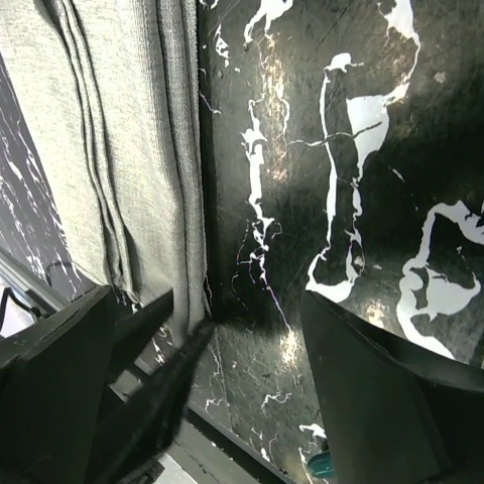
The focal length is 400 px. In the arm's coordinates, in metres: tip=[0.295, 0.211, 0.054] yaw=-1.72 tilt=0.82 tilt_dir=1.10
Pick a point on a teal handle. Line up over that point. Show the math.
Teal handle: at (320, 466)
Spot straight below the gripper: (278, 246)
Offset right in the picture ≈ 0.048 m
Offset up in the picture ≈ -0.124 m
Picture right, in the arm's axes = (cos(yaw), sin(yaw)) = (cos(-1.72), sin(-1.72)) = (-0.149, -0.989)
Picture up, in the arm's axes = (-sin(yaw), cos(yaw)) = (0.989, -0.149)
Move = offset right · picture right + offset up · picture up = 0.048 · (-0.149, -0.989) + (-0.124) · (0.989, -0.149) = (-0.130, -0.029) m
New position = tip + move = (0.295, 0.211) + (-0.130, -0.029) = (0.165, 0.182) m
Length of the move = √((-0.130)² + (-0.029)²) = 0.133 m
Already lined up (within 0.02 m)? 0.133 ≥ 0.02, so no
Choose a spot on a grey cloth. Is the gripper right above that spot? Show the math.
Grey cloth: at (102, 70)
Spot straight below the gripper: (278, 246)
Offset right in the picture ≈ -0.104 m
Offset up in the picture ≈ 0.060 m
Picture right, in the arm's axes = (cos(yaw), sin(yaw)) = (cos(-1.72), sin(-1.72)) = (-0.149, -0.989)
Picture up, in the arm's axes = (-sin(yaw), cos(yaw)) = (0.989, -0.149)
Move = offset right · picture right + offset up · picture up = -0.104 · (-0.149, -0.989) + 0.060 · (0.989, -0.149) = (0.075, 0.094) m
New position = tip + move = (0.295, 0.211) + (0.075, 0.094) = (0.370, 0.305) m
Length of the move = √(0.075² + 0.094²) = 0.120 m
Lined up (within 0.02 m)? 0.120 ≥ 0.02, so no
